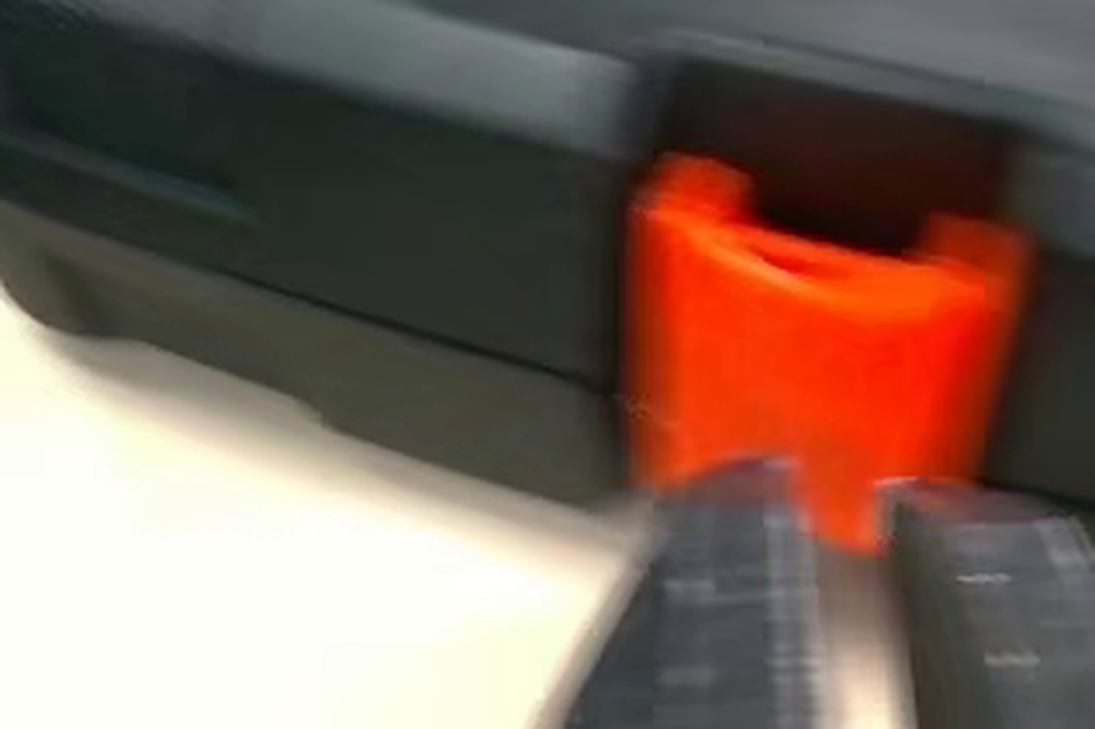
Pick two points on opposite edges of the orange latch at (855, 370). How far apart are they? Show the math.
Actual size ≈ 3.0 cm
Edges: (632, 322), (993, 400)
Apparent size = sqrt((993 - 632)^2 + (400 - 322)^2) = 369 px
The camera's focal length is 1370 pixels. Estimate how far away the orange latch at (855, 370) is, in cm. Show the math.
Distance = focal length * actual size / apparent size = 1370 * 3.0 / 369 = 11.1 cm
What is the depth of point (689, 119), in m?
0.10
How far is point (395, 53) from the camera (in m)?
0.11
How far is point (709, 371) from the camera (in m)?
0.11
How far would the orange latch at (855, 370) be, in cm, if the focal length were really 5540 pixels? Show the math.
Distance = focal length * actual size / apparent size = 5540 * 3.0 / 369 = 45.0 cm
